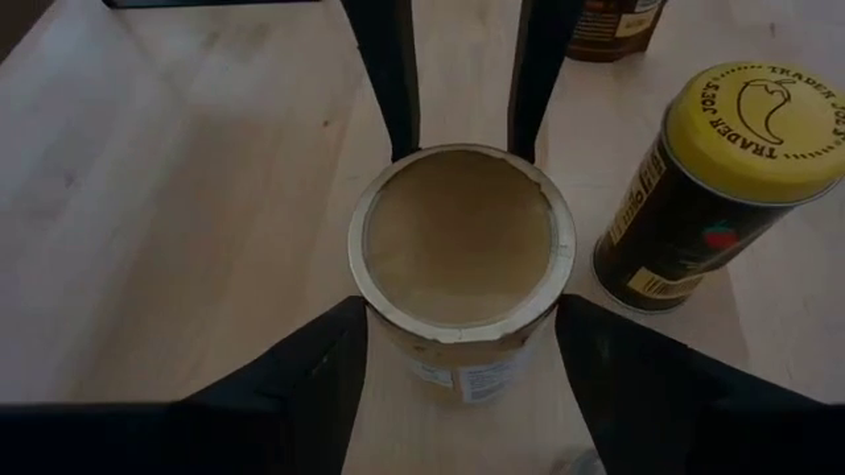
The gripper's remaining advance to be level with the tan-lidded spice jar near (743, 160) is 2.1 centimetres.
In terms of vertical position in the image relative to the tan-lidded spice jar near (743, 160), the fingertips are further down.
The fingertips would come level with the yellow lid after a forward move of 2.8 centimetres.
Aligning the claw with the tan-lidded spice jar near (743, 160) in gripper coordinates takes 7.8 centimetres right and 3.6 centimetres up.
